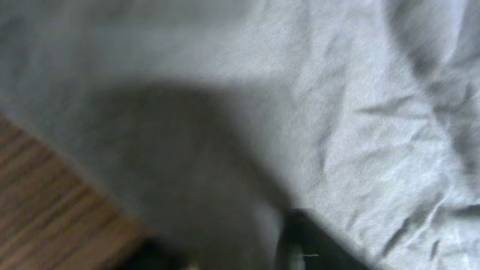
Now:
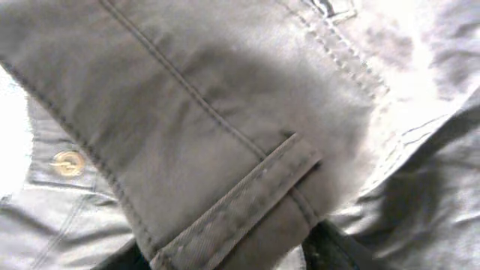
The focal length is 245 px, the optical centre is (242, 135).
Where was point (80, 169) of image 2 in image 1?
out of view
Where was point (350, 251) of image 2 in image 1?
on the gripper
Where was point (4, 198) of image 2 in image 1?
out of view
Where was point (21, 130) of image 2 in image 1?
out of view
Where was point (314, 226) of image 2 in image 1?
on the gripper
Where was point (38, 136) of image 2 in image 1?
out of view
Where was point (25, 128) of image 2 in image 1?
out of view
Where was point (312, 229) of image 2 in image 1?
on the gripper
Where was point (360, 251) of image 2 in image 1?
on the gripper
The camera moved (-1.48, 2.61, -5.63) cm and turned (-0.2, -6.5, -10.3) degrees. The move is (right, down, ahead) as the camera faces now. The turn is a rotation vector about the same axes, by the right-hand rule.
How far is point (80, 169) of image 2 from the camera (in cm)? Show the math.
Same point in image 1: out of view, so can't triangulate
Depth by eye ≈ 14.7 cm
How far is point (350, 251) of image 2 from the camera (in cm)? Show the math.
Same point in image 1: it moves with the camera, so can't triangulate
Depth by eye ≈ 6.2 cm
